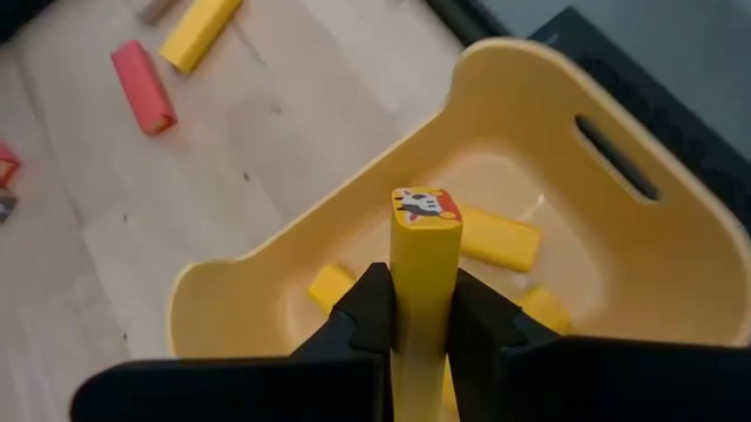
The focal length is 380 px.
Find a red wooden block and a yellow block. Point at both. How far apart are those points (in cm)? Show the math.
Red wooden block: pixel (8, 160), depth ~ 30.2 cm
Yellow block: pixel (499, 239), depth ~ 20.1 cm
Gap across the image ~ 36.3 cm
Depth gap = 30.2 - 20.1 = 10.1 cm
Straight-line distance = sqrt(gap across the image**2 + depth gap**2) = sqrt(36.3**2 + 10.1**2) = 37.7 cm
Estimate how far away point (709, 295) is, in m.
0.130
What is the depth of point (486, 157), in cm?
22.2
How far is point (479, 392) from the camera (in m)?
0.071
